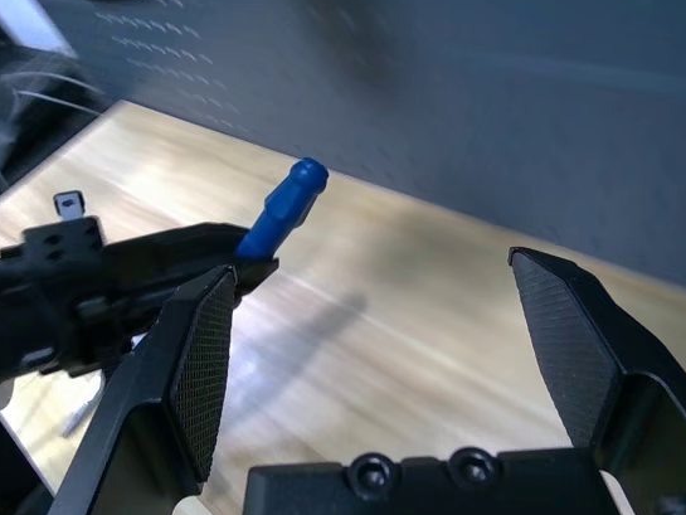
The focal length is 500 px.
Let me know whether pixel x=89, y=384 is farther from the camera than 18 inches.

Nope.

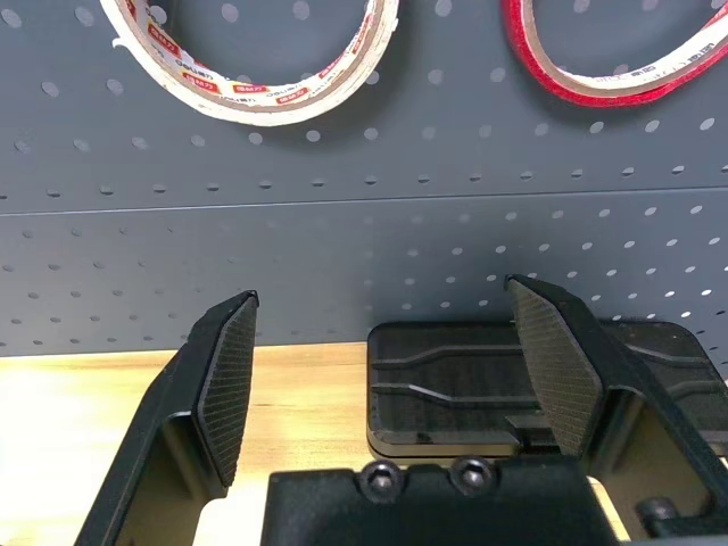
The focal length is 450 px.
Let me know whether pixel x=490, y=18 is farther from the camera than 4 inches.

Yep.

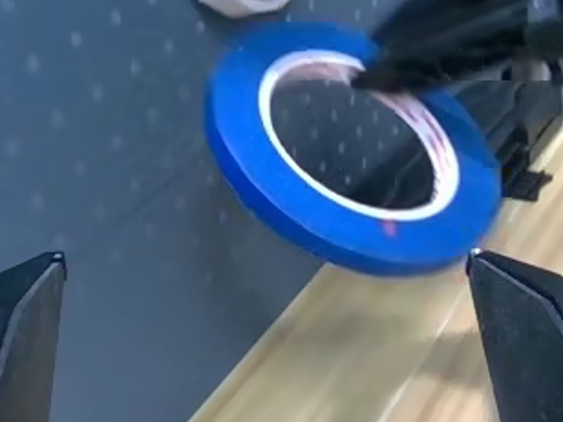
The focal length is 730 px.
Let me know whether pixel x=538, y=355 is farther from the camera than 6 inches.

Nope.

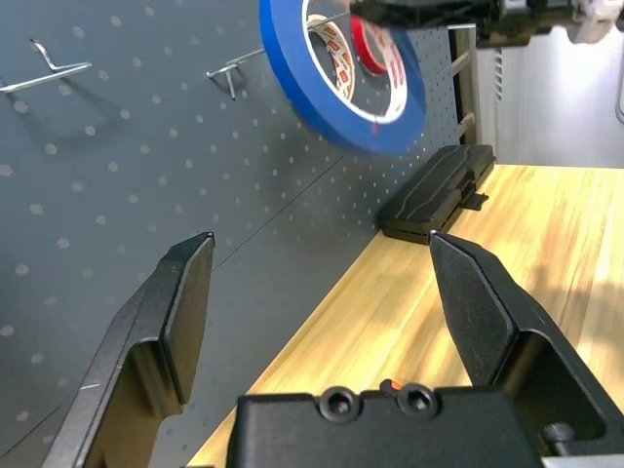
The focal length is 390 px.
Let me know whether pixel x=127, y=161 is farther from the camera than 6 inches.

Yep.

